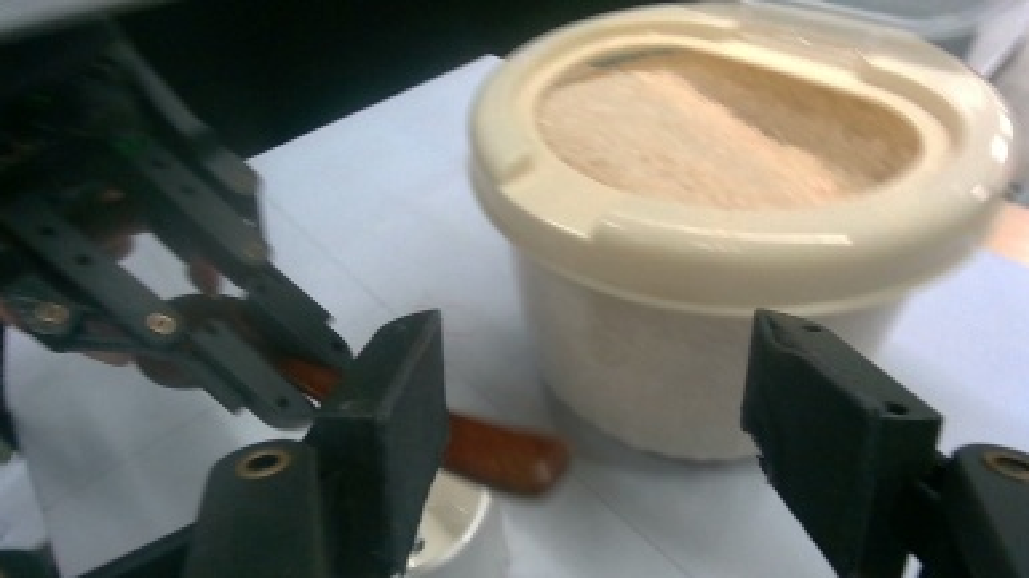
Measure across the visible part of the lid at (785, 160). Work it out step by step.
Actual size ≈ 17.7 cm
Edges: (474, 160), (1008, 160)
Apparent size = 1008 - 474 = 534 px
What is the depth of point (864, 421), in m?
0.071
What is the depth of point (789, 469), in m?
0.088
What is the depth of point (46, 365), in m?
0.352
